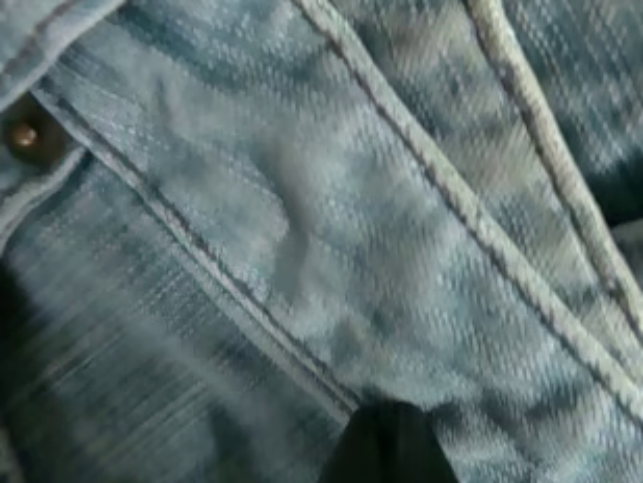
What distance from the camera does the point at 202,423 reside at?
0.10 metres

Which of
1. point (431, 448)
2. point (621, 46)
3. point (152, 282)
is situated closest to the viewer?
point (431, 448)

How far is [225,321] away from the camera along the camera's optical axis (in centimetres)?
9.7

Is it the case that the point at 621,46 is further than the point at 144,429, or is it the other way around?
the point at 621,46

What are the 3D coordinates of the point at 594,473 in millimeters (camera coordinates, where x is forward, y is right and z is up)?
(84, 35, -30)

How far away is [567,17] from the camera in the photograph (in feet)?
0.49

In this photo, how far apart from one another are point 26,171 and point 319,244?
4.3 cm

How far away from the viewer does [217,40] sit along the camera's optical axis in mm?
80

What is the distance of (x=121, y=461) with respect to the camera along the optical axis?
0.11m

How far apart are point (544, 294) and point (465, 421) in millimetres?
21

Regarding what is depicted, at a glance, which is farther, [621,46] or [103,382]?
[621,46]

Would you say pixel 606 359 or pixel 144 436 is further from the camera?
pixel 144 436

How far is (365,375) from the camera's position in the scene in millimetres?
90

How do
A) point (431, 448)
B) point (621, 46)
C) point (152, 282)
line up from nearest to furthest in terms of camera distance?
point (431, 448) → point (152, 282) → point (621, 46)

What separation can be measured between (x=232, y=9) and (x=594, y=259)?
0.05m

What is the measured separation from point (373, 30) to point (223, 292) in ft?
0.13

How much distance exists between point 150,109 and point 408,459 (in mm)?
53

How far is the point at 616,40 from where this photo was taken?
0.488ft

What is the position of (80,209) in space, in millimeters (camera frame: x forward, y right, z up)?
(99, -34, 5)

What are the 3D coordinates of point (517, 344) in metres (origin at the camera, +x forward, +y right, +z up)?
(0.080, 0.023, -0.012)

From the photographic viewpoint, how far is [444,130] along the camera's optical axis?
7.8cm

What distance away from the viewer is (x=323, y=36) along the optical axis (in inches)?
2.98
